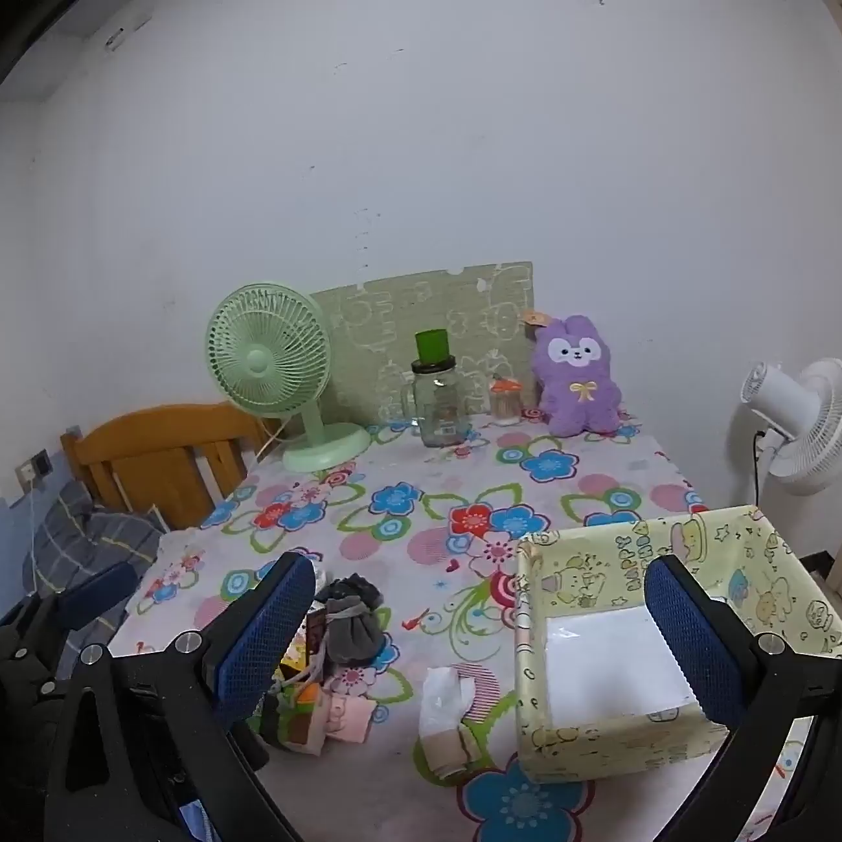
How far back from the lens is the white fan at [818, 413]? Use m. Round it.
I'd estimate 0.55 meters.
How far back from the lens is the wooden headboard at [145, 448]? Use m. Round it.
I'd estimate 0.80 meters.
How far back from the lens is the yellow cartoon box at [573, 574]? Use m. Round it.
I'd estimate 0.29 meters.
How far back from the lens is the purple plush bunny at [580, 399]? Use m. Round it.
I'd estimate 0.63 meters.
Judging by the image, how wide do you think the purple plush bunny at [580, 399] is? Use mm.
I'd say 118 millimeters.
